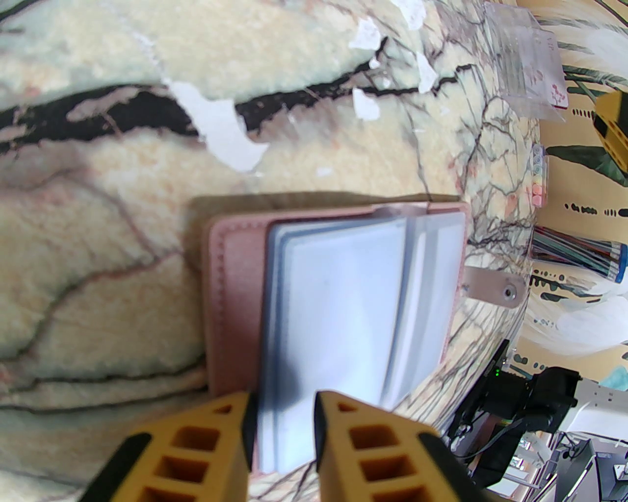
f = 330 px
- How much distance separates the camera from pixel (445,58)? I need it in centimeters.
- 14.3 centimeters
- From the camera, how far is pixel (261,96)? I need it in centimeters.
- 8.1 centimeters
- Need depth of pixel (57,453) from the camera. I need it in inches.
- 2.2 inches
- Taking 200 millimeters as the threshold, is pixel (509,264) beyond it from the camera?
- yep
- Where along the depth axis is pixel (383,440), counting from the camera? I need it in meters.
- 0.068 meters
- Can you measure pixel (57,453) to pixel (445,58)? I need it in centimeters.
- 23.8 centimeters
